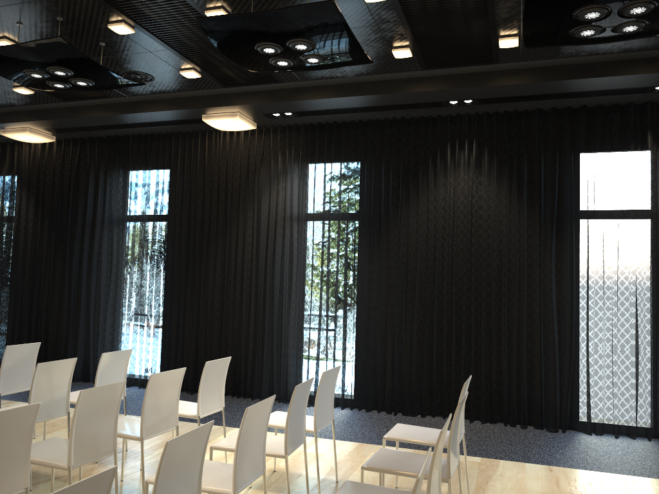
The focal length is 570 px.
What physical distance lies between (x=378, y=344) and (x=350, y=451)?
1691mm

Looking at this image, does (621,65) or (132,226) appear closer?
(621,65)

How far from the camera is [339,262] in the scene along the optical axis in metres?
6.82

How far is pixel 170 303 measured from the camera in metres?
7.51

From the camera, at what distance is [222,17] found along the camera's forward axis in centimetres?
402

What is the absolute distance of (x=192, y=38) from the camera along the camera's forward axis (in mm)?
5234

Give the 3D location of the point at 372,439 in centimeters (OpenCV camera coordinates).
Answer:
(42, 186, 553)

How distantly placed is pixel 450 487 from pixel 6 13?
498cm

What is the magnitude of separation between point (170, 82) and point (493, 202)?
3.84 meters

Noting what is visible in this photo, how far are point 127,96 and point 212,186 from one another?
1482mm

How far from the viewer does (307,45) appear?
422 cm

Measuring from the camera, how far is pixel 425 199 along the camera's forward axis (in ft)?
21.9

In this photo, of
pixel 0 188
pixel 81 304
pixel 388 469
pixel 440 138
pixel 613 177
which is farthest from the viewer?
pixel 0 188

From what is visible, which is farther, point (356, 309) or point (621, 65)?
point (356, 309)

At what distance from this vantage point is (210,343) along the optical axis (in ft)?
23.8

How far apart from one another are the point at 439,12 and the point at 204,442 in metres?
3.72

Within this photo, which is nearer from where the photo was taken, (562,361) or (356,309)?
(562,361)

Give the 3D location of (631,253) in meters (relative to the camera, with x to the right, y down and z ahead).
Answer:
(3.09, 0.07, 5.83)

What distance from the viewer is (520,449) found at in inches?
209

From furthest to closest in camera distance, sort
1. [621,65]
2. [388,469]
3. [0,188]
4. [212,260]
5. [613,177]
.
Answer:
[0,188] > [212,260] > [613,177] > [621,65] > [388,469]

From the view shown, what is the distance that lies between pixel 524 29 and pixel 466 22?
92 cm

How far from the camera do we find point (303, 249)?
7.09 meters

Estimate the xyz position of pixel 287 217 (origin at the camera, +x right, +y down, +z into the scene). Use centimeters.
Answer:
(-53, -37, 712)
